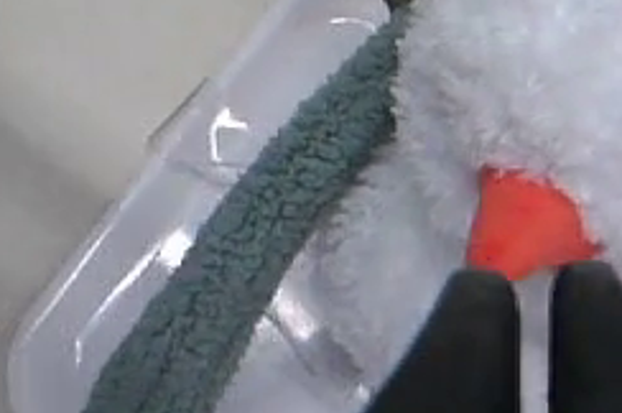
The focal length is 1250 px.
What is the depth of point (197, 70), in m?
0.465
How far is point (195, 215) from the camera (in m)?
0.441
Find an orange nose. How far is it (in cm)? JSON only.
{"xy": [528, 225], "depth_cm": 25.8}
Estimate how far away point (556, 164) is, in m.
0.259
